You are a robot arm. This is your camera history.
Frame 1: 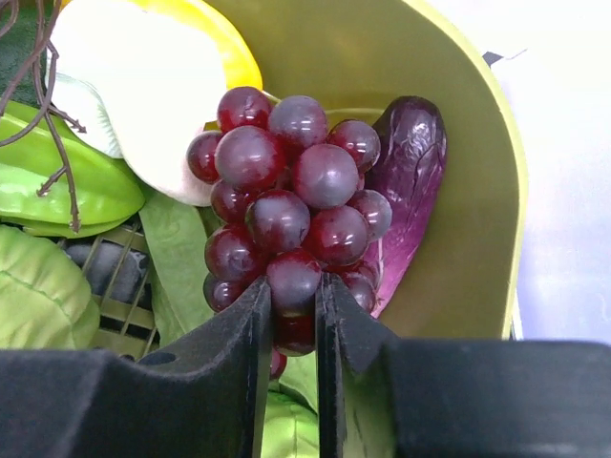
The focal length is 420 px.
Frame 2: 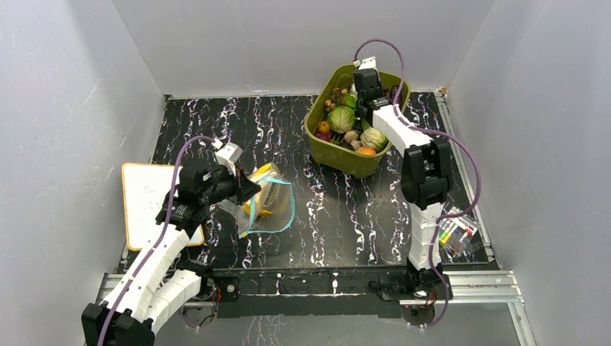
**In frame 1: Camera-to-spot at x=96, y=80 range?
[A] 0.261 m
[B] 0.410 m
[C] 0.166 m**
C

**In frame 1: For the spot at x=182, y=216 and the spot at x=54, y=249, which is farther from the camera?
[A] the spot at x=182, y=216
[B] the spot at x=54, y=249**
A

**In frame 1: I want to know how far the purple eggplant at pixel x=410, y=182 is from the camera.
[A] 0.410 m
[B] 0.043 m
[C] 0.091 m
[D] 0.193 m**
D

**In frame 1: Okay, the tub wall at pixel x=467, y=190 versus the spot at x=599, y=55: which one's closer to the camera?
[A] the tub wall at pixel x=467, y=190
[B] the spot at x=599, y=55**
A

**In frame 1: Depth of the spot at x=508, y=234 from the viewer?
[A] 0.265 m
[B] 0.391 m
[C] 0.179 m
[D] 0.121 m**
C

